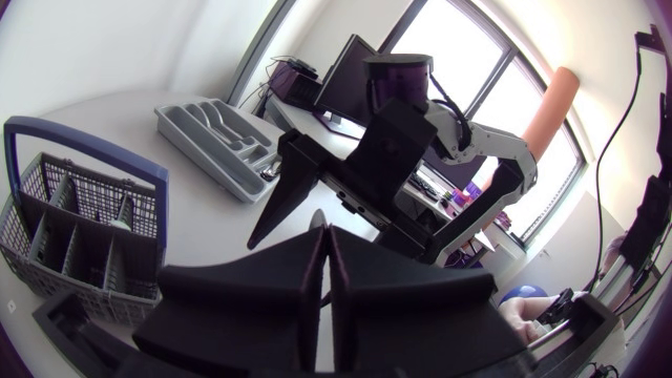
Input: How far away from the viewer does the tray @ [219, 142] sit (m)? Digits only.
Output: 0.54
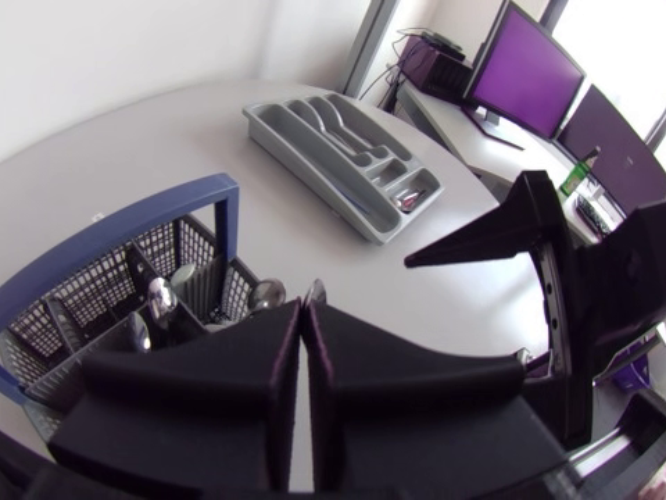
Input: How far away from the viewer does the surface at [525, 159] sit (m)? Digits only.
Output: 1.19
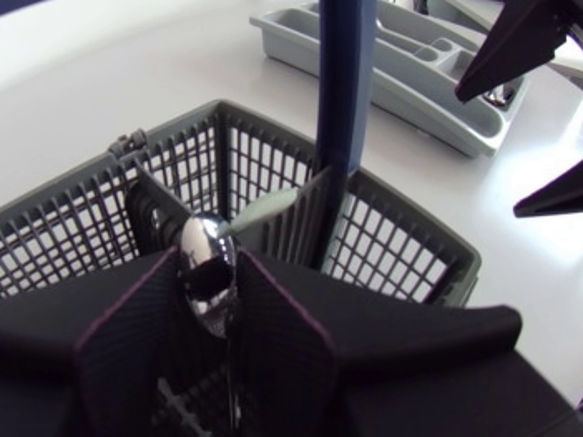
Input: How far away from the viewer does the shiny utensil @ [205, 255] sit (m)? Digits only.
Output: 0.11
